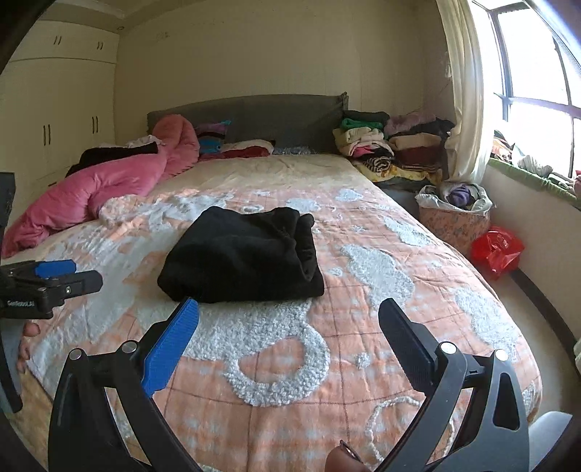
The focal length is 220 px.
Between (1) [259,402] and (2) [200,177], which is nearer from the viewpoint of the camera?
(1) [259,402]

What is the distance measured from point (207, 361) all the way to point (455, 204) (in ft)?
4.817

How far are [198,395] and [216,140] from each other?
1.988 metres

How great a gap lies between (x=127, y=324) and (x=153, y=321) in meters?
0.040

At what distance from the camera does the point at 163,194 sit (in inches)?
27.54

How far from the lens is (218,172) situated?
1.160 meters

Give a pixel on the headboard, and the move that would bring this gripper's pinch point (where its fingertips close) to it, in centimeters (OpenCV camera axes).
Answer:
(254, 116), offset (-32.8, -118.2, 172.6)

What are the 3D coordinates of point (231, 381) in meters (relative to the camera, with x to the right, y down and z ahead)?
(-0.053, 0.130, 0.168)

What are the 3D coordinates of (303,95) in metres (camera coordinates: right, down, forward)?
(0.149, -1.433, 1.902)

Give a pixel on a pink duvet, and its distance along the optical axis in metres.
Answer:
[101, 192], 0.597 metres

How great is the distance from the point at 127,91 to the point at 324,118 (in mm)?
2522

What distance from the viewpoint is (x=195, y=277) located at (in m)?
0.239

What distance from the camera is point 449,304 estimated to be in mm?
237

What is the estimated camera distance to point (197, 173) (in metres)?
1.189

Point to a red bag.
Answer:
[498,250]

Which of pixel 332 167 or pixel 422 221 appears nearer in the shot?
pixel 332 167

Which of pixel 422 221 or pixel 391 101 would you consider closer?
pixel 422 221

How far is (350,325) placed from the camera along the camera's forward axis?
223mm

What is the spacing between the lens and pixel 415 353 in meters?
0.065

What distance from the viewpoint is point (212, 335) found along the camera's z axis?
21.3 cm
